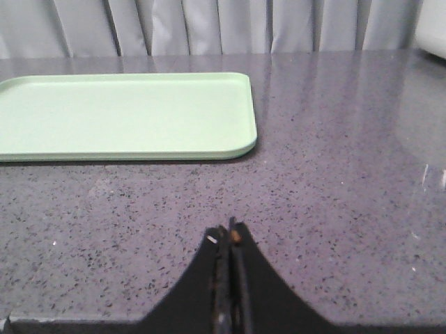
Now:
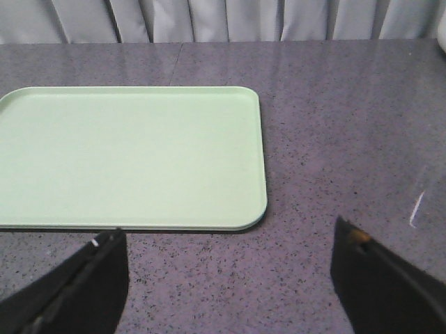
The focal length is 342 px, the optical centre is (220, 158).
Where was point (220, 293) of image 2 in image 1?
[208, 201]
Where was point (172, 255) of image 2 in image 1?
[159, 178]
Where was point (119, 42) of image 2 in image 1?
[119, 55]
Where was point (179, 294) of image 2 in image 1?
[164, 203]
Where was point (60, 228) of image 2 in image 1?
[45, 159]
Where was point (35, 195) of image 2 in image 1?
[23, 140]
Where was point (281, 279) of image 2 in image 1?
[272, 191]
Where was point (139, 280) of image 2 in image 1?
[122, 194]
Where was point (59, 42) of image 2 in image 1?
[62, 55]
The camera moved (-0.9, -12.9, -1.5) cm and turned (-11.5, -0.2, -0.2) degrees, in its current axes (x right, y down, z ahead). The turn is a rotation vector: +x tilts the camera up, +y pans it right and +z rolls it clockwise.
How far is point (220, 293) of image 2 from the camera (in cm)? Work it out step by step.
Same point in image 1: (208, 201)
Lens distortion: small
With the camera's turn undone = (208, 201) rotated by (11.5, 0.2, 0.2) degrees = (209, 132)
Disparity in y = 132 − 293 = -161 px
Pixels from centre = 132 − 158 = -26 px
Depth = (focal length × move down − pixels from centre × move ahead) ÷ disparity = (342 × (-12.9) − (-26) × (-1.5)) ÷ (-161) = (-4411.8 − 39) ÷ (-161) = -4450.8 ÷ (-161) = 27.6 cm
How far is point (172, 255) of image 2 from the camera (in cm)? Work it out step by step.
Same point in image 1: (159, 178)
Lens distortion: small
With the camera's turn undone = (159, 178) rotated by (11.5, 0.2, 0.2) degrees = (160, 109)
Disparity in y = 109 − 255 = -146 px
Pixels from centre = 109 − 158 = -49 px
Depth = (focal length × move down − pixels from centre × move ahead) ÷ disparity = (342 × (-12.9) − (-49) × (-1.5)) ÷ (-146) = (-4411.8 − 73.5) ÷ (-146) = -4485.3 ÷ (-146) = 30.7 cm
